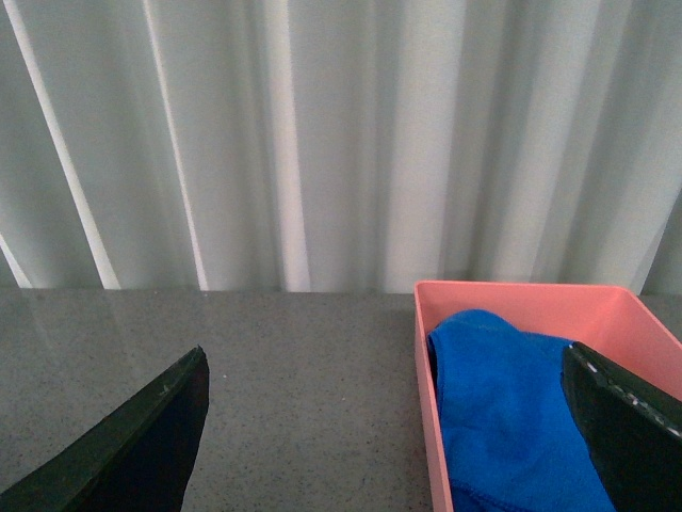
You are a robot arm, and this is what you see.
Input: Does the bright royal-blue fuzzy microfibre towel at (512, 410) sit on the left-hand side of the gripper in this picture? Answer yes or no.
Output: no
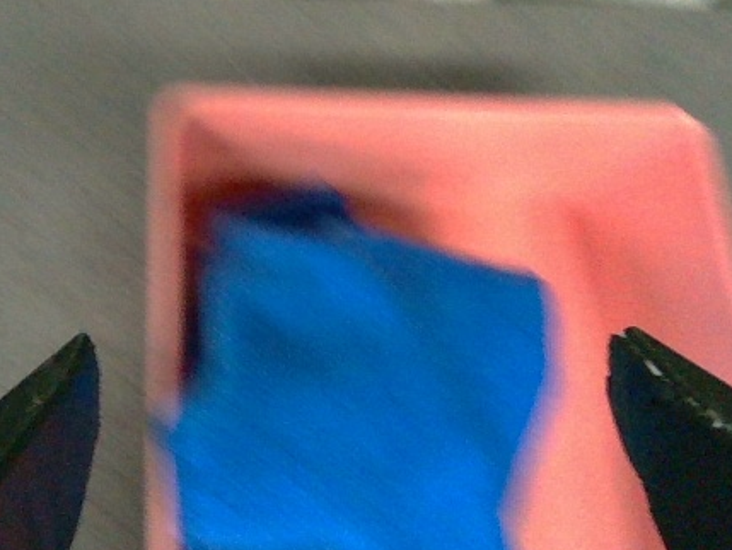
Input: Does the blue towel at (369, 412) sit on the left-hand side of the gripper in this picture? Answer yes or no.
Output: no
